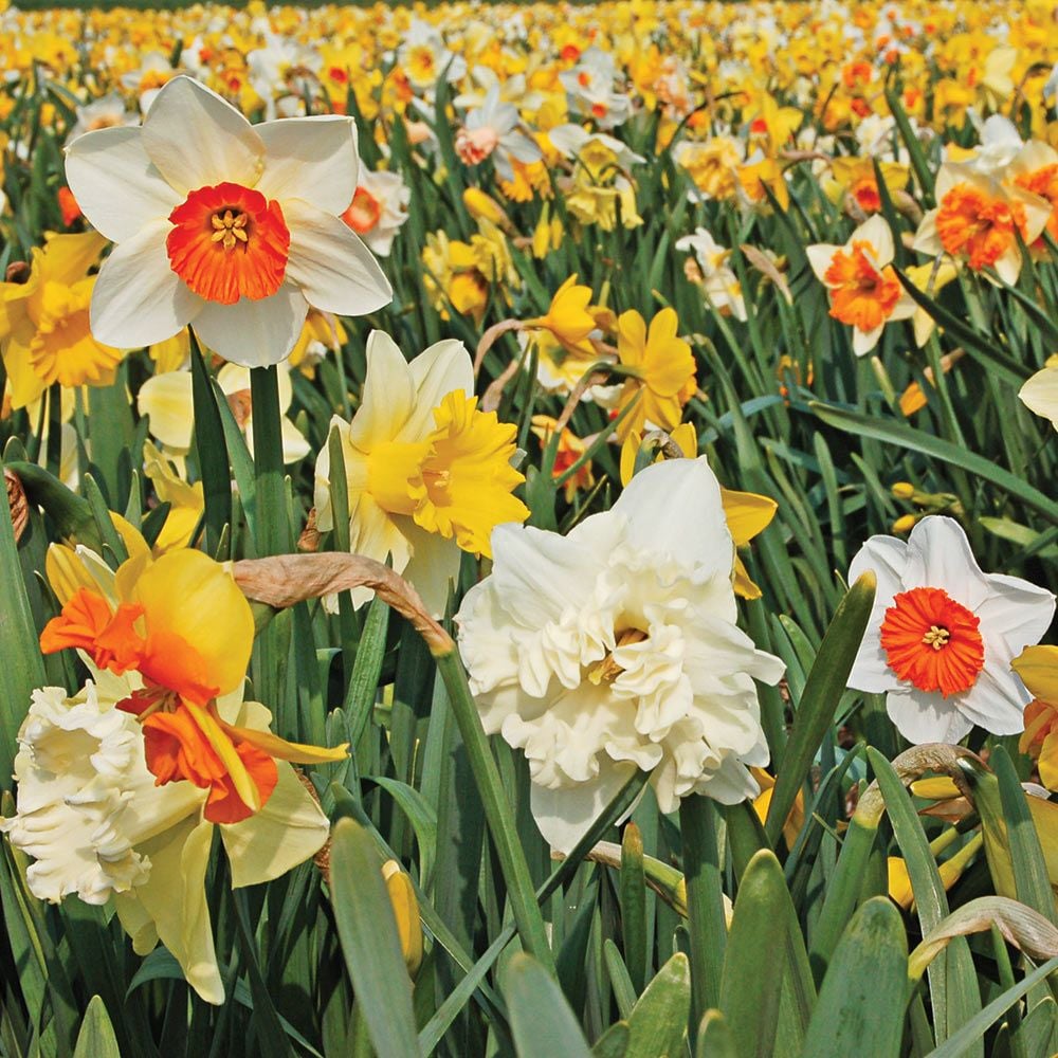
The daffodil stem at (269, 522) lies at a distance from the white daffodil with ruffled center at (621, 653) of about 18.3 cm.
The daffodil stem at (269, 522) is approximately 0.9 cm in width.
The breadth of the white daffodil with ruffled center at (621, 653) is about 9.9 cm.
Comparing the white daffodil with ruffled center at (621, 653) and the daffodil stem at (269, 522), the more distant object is the daffodil stem.
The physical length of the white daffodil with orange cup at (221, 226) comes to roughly 10.2 cm.
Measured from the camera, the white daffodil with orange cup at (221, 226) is 62.2 cm away.
